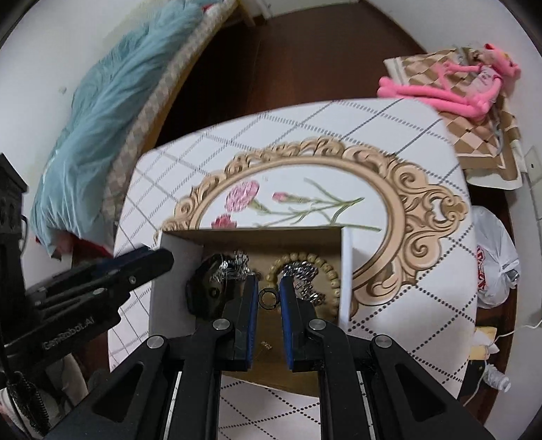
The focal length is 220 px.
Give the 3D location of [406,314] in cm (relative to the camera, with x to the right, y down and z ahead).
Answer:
(12.5, 8.6, 15.6)

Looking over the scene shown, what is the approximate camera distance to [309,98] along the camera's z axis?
0.858 m

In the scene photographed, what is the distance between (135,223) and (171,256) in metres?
0.270

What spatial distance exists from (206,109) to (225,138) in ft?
3.353

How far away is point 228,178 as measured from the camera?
280mm

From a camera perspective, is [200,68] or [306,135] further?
[200,68]

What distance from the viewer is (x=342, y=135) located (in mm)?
235

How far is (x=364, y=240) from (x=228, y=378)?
21.4cm

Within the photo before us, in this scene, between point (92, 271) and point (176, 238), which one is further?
point (176, 238)

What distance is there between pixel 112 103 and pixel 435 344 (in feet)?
2.688

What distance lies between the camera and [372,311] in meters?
0.170

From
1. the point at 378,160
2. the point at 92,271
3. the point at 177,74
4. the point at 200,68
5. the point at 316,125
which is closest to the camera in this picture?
the point at 92,271

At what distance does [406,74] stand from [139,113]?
33.03 inches

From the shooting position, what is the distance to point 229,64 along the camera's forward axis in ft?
4.081

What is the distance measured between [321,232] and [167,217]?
25.0cm

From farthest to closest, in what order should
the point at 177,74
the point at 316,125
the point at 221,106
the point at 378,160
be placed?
the point at 221,106 > the point at 177,74 > the point at 316,125 > the point at 378,160

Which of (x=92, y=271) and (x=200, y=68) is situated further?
(x=200, y=68)

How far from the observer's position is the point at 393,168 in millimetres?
200

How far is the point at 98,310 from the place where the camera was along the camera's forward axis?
0.221 feet

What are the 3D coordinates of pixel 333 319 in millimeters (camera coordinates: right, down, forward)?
(57, 90, 175)

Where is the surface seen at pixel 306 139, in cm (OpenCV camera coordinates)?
(4.4, -10.0, 25.2)

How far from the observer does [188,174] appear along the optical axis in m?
0.317

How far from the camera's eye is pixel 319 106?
0.262 meters
